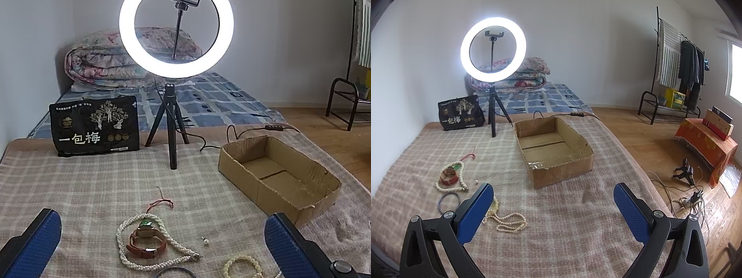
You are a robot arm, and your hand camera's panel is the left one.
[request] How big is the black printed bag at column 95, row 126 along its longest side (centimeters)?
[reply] ~23.7 cm
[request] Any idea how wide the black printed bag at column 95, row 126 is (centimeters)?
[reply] ~14.6 cm
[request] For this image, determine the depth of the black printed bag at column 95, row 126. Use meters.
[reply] ~0.631 m
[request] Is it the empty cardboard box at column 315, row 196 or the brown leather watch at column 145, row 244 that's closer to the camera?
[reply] the brown leather watch
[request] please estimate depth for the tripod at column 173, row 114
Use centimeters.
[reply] ~60.1 cm
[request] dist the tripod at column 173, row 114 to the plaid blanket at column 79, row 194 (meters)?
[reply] ~0.291 m
